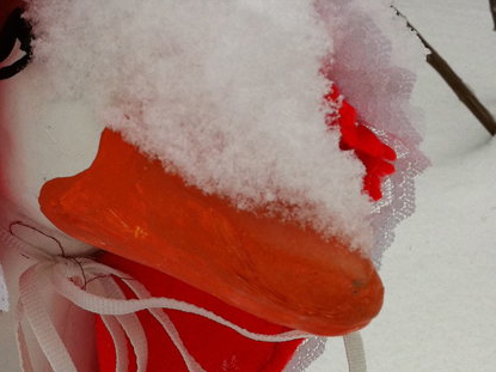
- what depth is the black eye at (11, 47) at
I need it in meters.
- roughly 0.377 m
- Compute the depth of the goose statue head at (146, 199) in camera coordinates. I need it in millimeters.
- roughly 350 mm
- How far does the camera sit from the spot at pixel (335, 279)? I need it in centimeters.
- roughly 33.1 cm
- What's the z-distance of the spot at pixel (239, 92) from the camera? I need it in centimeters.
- roughly 33.9 cm
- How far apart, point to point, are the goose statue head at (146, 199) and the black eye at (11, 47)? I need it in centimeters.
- roughly 6.6 cm
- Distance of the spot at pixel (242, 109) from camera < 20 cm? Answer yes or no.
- no
